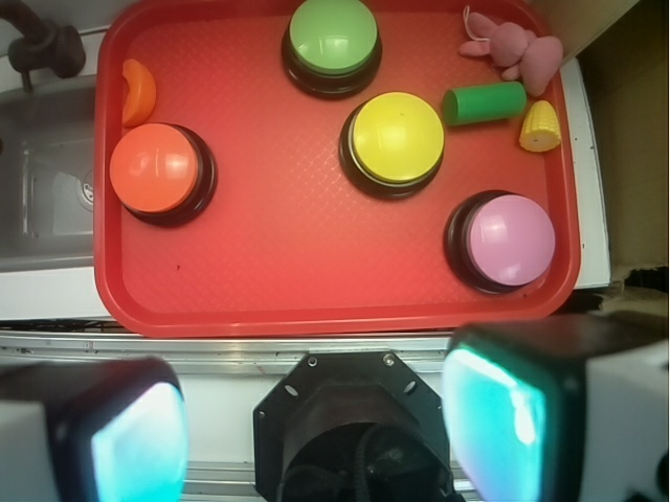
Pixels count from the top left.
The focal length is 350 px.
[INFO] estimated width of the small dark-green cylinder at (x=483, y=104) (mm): 30
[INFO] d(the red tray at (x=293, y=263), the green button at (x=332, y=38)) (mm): 190
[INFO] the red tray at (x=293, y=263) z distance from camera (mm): 304
